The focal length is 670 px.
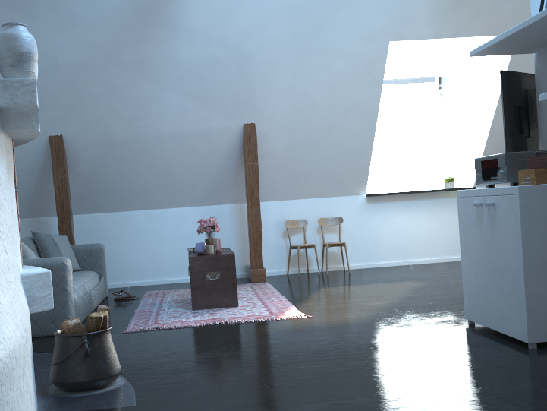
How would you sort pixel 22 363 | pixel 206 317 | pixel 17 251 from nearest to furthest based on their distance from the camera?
pixel 22 363 < pixel 17 251 < pixel 206 317

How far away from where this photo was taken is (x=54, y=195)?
8085mm

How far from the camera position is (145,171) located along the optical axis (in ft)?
26.4

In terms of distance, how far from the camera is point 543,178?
3950mm

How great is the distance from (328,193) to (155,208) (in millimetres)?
2219

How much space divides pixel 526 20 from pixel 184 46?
400 centimetres

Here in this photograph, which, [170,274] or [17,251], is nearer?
[17,251]

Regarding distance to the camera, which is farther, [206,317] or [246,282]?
[246,282]

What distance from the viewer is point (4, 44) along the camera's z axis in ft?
10.4

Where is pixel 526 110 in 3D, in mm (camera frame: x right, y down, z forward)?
(1761, -661, 4805)

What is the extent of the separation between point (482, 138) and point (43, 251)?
215 inches

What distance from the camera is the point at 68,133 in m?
7.55

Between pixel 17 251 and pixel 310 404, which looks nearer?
pixel 310 404

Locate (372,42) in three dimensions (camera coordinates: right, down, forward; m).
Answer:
(1.07, -1.76, 7.39)

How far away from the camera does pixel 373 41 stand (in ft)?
24.2

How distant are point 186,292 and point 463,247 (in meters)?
3.67

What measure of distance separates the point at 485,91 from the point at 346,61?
6.72 ft

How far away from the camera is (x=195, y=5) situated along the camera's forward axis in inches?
268

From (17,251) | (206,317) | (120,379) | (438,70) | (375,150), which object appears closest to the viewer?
(17,251)

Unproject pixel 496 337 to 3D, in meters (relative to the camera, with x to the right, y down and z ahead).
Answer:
(1.37, 0.81, 4.21)

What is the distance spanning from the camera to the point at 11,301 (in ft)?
9.44

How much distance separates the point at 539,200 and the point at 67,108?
5.23m

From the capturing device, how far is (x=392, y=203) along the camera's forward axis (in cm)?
884
